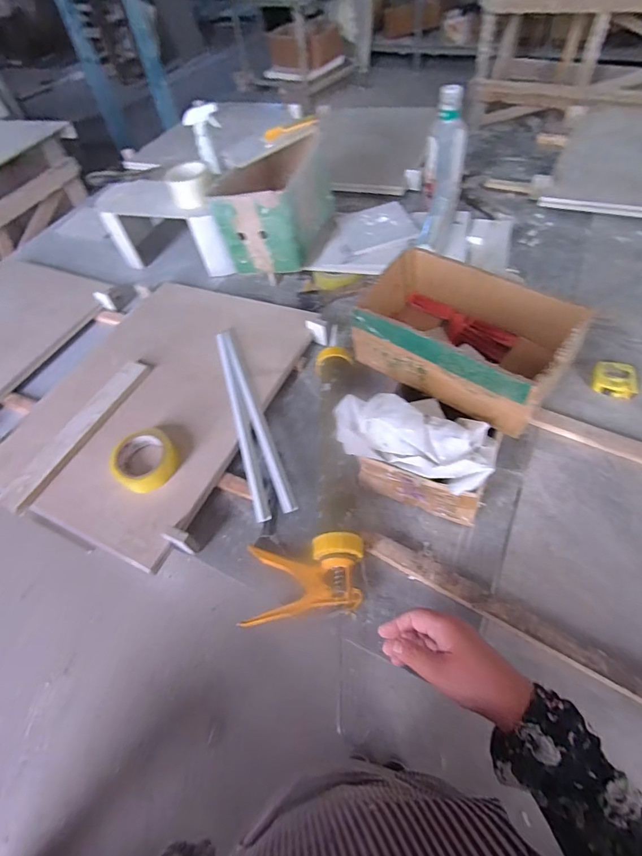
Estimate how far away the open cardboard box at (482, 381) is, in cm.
56.6
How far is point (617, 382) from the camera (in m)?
0.672
